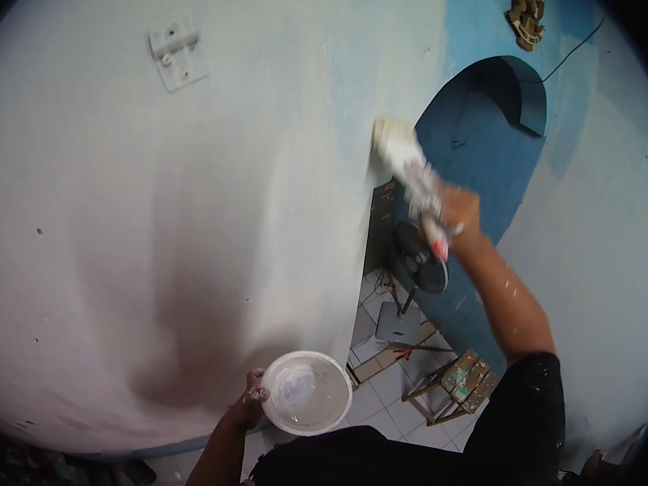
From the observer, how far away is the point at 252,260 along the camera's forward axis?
0.328m

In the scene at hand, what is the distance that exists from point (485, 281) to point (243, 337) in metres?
0.432

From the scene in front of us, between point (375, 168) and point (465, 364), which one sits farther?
point (465, 364)

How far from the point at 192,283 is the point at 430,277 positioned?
1.158 metres

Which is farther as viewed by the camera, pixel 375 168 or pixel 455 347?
pixel 455 347

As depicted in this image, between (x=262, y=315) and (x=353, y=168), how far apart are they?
0.291 meters

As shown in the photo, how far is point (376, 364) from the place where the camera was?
5.807 ft

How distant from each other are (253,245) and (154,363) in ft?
1.050

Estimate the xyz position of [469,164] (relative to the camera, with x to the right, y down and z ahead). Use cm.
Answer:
(81.6, -43.8, 117.2)

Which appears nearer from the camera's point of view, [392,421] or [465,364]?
[465,364]

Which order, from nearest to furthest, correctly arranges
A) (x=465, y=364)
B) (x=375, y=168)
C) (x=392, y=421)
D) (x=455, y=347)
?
(x=375, y=168) < (x=465, y=364) < (x=392, y=421) < (x=455, y=347)

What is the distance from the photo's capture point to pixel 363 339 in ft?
6.352

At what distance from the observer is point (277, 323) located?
46.8 centimetres

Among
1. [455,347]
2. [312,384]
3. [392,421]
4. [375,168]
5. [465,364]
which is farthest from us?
[455,347]

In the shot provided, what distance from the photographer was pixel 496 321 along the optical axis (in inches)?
10.75

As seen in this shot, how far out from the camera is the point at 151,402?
1.536 ft

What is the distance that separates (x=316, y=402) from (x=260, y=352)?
175mm

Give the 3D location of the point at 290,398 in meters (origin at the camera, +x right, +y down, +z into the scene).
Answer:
(-0.066, 0.323, 0.442)

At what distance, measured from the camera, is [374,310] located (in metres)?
2.079

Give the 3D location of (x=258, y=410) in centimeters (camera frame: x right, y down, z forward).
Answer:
(-10.4, 27.6, 33.4)

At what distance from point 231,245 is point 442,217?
24.9 cm

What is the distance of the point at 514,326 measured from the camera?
0.824 feet

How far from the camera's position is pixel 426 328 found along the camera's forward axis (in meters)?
1.914
